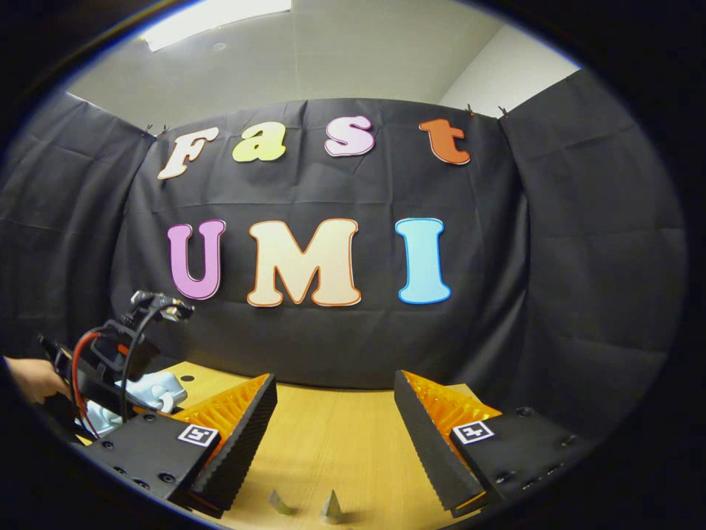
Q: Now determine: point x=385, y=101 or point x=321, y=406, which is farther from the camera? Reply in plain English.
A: My answer is point x=385, y=101.
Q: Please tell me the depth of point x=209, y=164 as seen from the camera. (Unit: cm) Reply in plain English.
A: 78.9 centimetres.
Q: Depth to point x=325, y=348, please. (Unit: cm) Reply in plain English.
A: The depth is 71.0 centimetres.
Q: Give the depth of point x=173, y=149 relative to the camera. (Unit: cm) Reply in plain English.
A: 80.7 centimetres, roughly.
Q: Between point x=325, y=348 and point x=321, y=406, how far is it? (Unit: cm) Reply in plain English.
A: 22.0 centimetres
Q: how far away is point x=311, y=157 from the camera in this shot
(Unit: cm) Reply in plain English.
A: Roughly 79.8 centimetres.
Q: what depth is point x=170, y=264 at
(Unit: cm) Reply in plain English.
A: Close to 72.4 centimetres.
